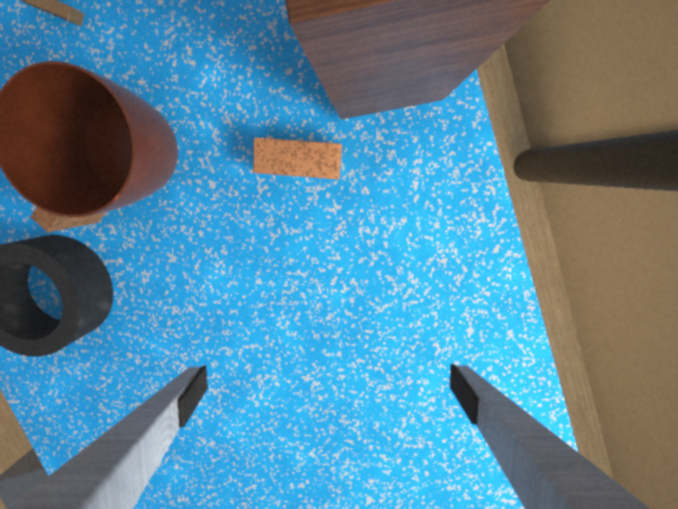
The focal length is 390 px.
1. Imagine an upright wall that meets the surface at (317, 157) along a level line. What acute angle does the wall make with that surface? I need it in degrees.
90 degrees
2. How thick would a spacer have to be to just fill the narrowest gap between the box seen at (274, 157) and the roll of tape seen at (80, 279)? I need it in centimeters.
19 cm
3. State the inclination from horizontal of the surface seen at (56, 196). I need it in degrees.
86 degrees
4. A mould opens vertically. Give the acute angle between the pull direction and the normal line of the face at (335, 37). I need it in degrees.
90 degrees
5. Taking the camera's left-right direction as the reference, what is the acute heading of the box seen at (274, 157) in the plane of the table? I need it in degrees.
4 degrees
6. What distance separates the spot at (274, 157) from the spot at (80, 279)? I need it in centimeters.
22 cm
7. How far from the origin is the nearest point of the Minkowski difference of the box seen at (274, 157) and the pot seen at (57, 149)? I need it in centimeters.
7 cm
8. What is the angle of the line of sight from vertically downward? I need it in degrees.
13 degrees
